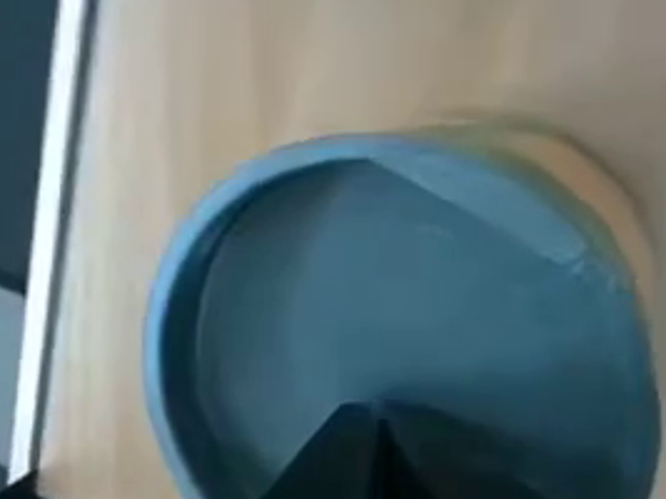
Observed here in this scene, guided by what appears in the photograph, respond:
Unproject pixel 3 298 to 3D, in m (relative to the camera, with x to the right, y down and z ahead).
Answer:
(-0.557, 0.083, 1.343)

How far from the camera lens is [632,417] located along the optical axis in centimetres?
8.9

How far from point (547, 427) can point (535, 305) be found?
15 millimetres

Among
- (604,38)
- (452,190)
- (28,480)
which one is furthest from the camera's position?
(28,480)

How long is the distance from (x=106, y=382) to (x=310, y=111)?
0.079m

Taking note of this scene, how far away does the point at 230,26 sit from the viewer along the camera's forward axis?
0.151 metres

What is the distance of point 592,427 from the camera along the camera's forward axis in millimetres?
91

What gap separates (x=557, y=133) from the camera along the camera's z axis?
0.135 metres

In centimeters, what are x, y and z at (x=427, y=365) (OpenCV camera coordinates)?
(1.2, 1.4, 9.9)

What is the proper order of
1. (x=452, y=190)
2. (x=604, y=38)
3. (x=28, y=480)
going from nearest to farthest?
(x=452, y=190) → (x=604, y=38) → (x=28, y=480)

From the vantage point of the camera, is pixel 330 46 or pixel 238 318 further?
pixel 330 46

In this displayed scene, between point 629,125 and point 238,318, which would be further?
point 629,125

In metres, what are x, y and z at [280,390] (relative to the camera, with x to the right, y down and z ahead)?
(-0.007, 0.019, 0.107)

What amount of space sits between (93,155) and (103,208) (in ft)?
0.036

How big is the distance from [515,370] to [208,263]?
41 millimetres

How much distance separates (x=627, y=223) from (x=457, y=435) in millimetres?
48

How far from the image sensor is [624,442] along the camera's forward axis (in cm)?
9.0

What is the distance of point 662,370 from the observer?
0.448ft

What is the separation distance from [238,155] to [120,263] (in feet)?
0.123

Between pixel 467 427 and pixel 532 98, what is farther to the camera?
pixel 532 98

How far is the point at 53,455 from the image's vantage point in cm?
19.2

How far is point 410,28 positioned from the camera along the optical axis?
0.140 metres

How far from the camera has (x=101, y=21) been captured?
6.46 inches
